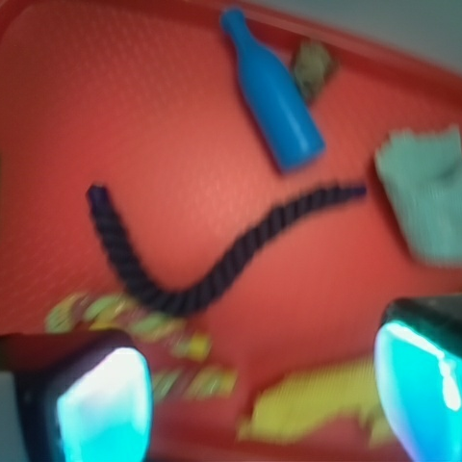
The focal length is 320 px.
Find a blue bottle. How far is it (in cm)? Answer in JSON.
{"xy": [273, 91], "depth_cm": 19.3}
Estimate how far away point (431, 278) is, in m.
0.229
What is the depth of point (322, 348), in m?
0.217
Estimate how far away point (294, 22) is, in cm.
21.2
